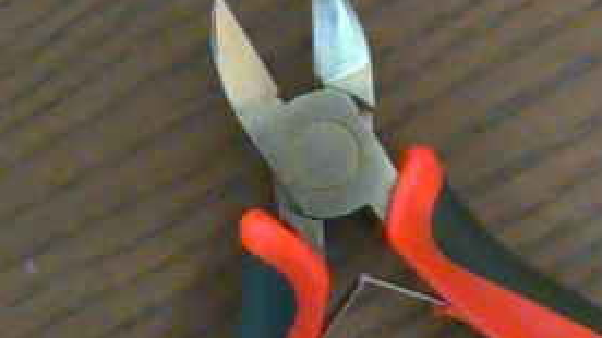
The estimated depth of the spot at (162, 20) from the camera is 9cm.
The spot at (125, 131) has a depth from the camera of 9cm.
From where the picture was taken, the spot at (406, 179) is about 9cm away.
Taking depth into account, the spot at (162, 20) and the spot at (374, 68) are 3cm apart.
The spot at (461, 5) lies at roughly 9cm from the camera.
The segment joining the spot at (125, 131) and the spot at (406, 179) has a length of 4cm.
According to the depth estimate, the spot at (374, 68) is 9cm from the camera.
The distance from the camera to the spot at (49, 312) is 9cm.
